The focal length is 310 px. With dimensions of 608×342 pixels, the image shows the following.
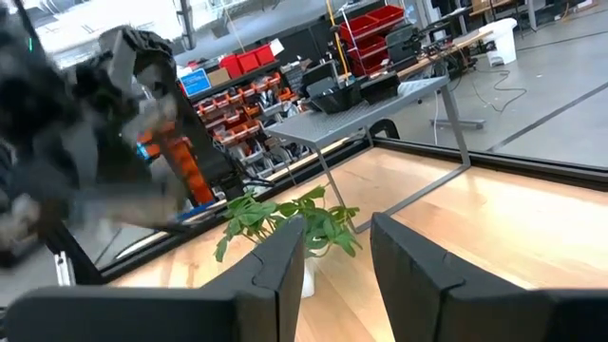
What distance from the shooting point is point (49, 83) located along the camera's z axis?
22.1 cm

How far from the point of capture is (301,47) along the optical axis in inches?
159.28

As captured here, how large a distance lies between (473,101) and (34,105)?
389.4cm

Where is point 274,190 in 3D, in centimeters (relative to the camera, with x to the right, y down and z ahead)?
(-7.5, 4.3, 74.8)

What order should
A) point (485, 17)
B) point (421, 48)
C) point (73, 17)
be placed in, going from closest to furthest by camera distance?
point (421, 48)
point (73, 17)
point (485, 17)

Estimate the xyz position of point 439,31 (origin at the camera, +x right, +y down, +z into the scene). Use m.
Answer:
(1.671, -1.755, 3.789)

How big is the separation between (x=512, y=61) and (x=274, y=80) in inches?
136.89

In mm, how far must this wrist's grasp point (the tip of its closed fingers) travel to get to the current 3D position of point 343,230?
226

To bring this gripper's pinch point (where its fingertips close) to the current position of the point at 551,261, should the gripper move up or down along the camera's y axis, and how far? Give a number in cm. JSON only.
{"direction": "down", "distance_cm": 6.4}

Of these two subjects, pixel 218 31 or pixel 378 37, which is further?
pixel 378 37

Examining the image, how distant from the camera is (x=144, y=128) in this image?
0.864ft

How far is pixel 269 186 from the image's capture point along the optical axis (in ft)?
2.503

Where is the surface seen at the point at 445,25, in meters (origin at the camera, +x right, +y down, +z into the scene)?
(1.849, -1.950, 4.018)

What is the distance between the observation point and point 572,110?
232.2cm

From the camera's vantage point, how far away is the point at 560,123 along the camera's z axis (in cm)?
221.4

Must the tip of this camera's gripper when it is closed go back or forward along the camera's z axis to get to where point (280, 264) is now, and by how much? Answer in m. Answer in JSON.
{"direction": "back", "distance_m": 0.041}

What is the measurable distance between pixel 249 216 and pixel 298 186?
16.47 inches

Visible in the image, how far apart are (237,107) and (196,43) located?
215.2 centimetres

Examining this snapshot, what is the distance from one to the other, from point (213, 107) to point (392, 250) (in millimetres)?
2277

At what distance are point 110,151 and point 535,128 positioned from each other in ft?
9.196

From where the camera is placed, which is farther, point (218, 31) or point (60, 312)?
point (218, 31)

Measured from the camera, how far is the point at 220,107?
7.260 feet

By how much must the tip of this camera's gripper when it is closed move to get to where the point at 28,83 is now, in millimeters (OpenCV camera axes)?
(-203, -81, 102)

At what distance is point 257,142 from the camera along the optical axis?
7.525 feet

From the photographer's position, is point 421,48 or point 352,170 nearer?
point 352,170

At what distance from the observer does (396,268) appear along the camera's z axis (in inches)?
3.18

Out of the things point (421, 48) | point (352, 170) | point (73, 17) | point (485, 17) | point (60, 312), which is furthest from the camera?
point (485, 17)
